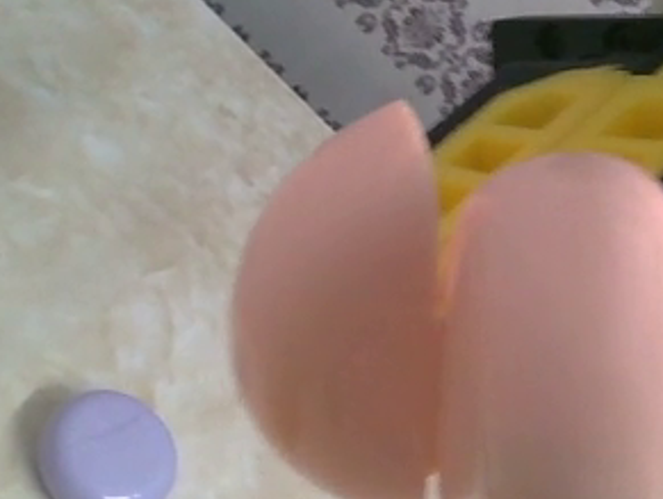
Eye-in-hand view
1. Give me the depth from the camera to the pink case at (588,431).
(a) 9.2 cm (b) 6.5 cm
b
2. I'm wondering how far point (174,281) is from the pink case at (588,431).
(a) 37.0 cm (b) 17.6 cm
a
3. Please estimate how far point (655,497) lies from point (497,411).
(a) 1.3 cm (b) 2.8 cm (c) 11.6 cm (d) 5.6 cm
a
